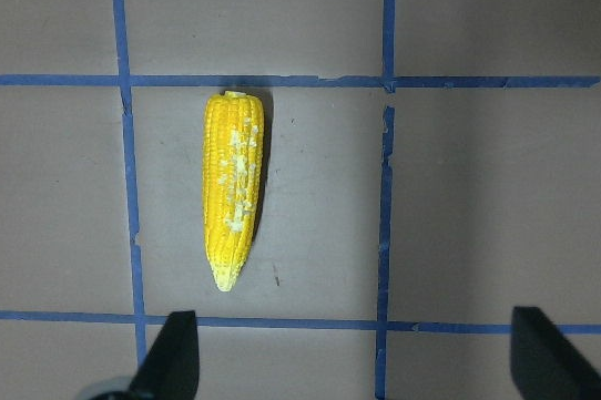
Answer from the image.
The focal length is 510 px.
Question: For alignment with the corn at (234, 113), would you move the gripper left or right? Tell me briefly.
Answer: left

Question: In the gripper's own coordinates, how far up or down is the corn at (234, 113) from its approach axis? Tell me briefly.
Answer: Move 4.8 centimeters up.

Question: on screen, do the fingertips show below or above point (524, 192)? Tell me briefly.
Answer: The fingertips appear below point (524, 192) in the camera image.

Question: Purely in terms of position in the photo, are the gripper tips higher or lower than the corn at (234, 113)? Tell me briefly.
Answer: The gripper tips are lower in the photo.

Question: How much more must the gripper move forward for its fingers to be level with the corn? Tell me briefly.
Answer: Estimated 27.4 centimeters.

